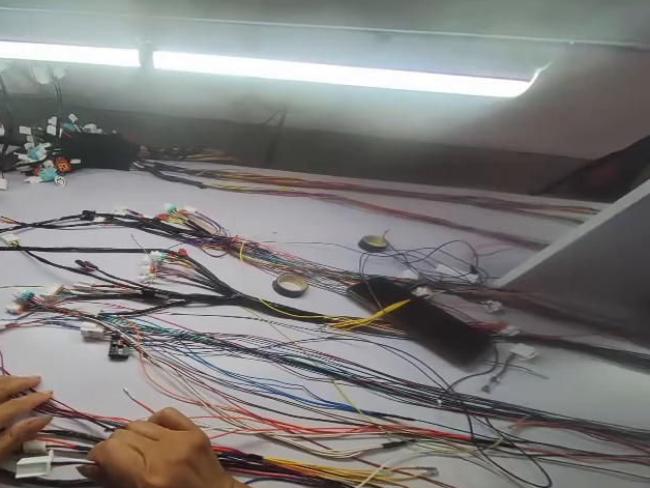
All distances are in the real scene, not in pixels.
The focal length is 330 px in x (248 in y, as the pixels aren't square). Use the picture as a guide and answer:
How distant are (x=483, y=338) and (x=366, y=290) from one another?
14.9 cm

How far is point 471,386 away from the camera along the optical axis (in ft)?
1.439

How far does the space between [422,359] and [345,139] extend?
150.2 cm

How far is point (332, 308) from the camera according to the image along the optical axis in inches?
18.56

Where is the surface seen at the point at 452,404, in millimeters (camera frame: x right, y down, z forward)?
(126, 223, 397)

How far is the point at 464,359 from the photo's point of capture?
0.472 m

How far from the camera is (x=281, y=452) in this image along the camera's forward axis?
0.879 feet

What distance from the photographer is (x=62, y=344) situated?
1.261 ft

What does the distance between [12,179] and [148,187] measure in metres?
0.300

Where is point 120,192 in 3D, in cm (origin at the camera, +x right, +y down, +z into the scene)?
(-39.4, -15.7, 60.5)

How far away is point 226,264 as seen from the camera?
1.586ft

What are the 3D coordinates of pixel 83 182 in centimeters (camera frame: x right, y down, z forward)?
(-48.5, -19.5, 60.4)

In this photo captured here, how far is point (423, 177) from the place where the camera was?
1.873 meters

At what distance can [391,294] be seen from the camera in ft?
1.734

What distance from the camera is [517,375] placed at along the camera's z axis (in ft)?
1.591
